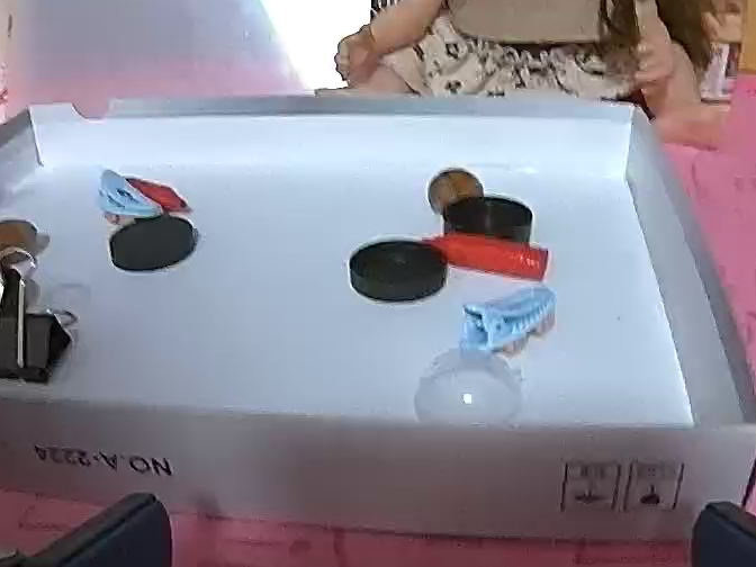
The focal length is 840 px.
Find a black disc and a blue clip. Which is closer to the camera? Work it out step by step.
Black disc: at (158, 242), depth ≈ 30.8 cm
Blue clip: at (502, 323), depth ≈ 25.8 cm
Comparison: 25.8 < 30.8
Closer: blue clip
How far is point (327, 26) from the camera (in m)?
0.462
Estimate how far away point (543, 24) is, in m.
0.440
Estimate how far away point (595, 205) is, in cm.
34.6
